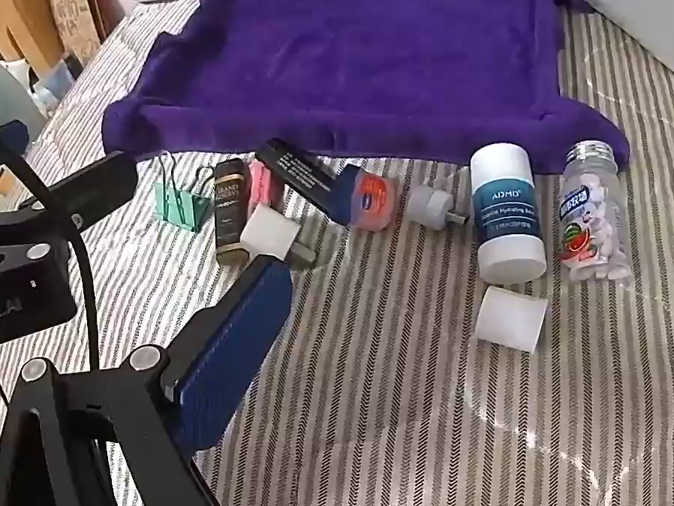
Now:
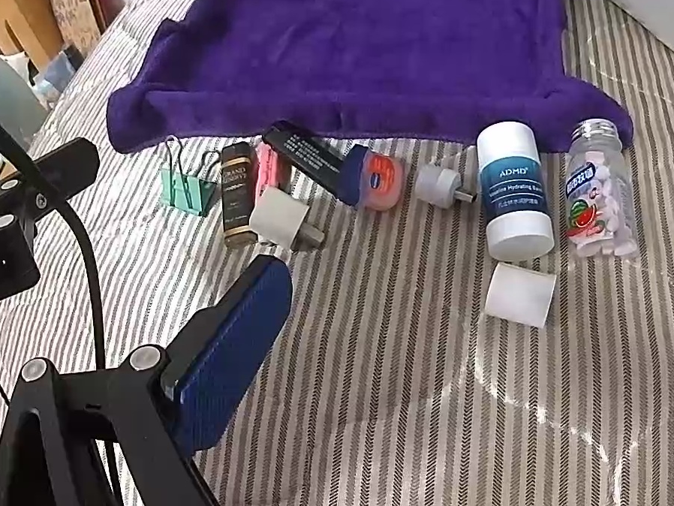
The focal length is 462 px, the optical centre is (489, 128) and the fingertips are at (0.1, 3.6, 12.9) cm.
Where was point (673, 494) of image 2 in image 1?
out of view
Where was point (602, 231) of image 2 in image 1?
[595, 255]
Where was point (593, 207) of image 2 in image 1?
[587, 231]
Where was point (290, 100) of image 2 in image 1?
[283, 117]
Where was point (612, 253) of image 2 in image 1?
[606, 277]
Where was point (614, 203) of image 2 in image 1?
[608, 227]
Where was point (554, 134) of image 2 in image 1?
[548, 155]
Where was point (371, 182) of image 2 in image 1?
[363, 202]
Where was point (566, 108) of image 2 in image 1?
[561, 129]
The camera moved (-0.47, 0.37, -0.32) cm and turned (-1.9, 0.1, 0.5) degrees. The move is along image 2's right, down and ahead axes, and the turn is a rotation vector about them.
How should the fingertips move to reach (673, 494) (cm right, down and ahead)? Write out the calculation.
In image 1: out of view, so can't triangulate
Depth ~ 16.2 cm
Right of the camera ~ 9.2 cm
Down from the camera ~ 18.2 cm
Offset = (right, down, depth) - fingertips = (9.2, 18.2, 16.2) - (0.1, 3.6, 12.9) = (9.1, 14.6, 3.3) cm
Between the fingers? no
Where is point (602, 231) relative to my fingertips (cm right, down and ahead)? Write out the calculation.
In image 1: (595, 255)
Lens distortion: small
Corrected for the turn = (595, 255) rotated by (1.9, -0.1, -0.5) degrees = (594, 238)
Disparity in x = 594 - 602 = -8 px, too small to triangulate
Depth ~ 22.9 cm
Right of the camera ~ 5.8 cm
Down from the camera ~ 5.3 cm
Offset = (right, down, depth) - fingertips = (5.8, 5.3, 22.9) - (0.1, 3.6, 12.9) = (5.7, 1.7, 10.0) cm
Between the fingers? no
